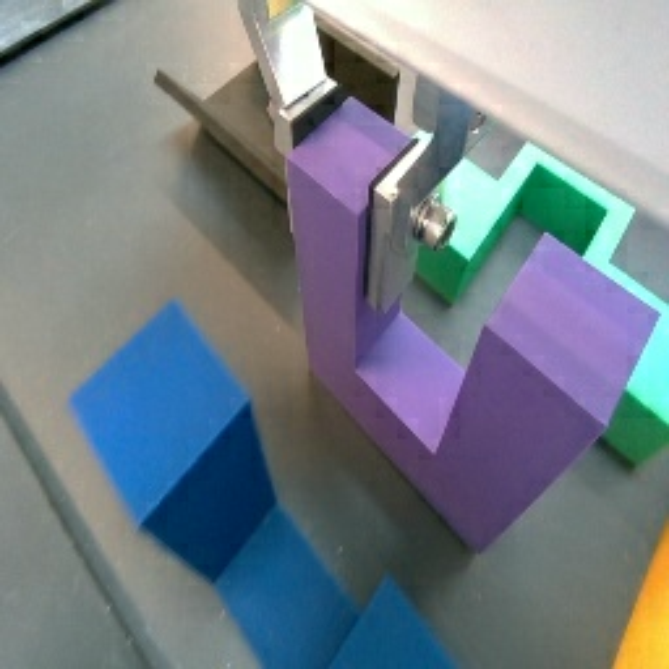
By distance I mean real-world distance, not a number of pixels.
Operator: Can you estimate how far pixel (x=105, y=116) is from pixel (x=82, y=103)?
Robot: about 0.9 in
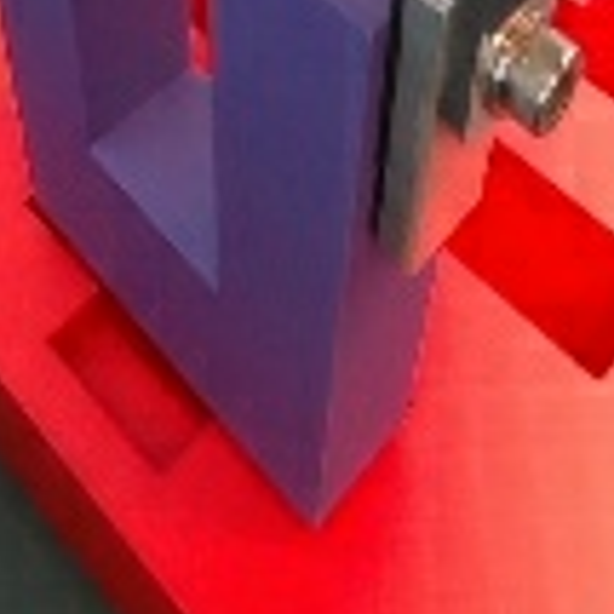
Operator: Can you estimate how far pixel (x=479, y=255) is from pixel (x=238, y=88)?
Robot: about 6.0 in
